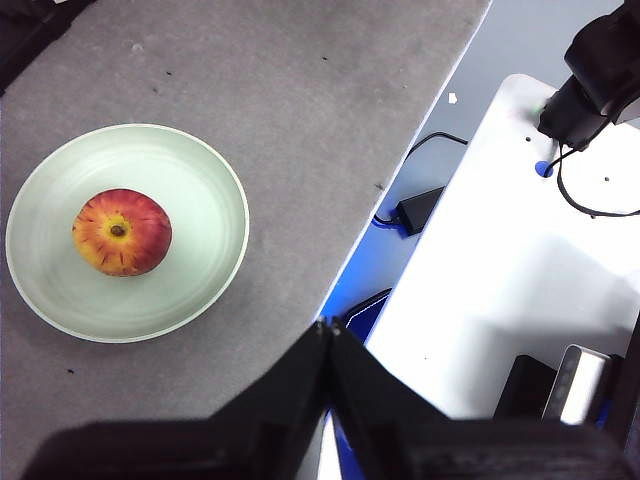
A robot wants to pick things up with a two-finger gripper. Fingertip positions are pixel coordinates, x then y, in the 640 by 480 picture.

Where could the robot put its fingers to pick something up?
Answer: [[80, 274], [172, 200]]

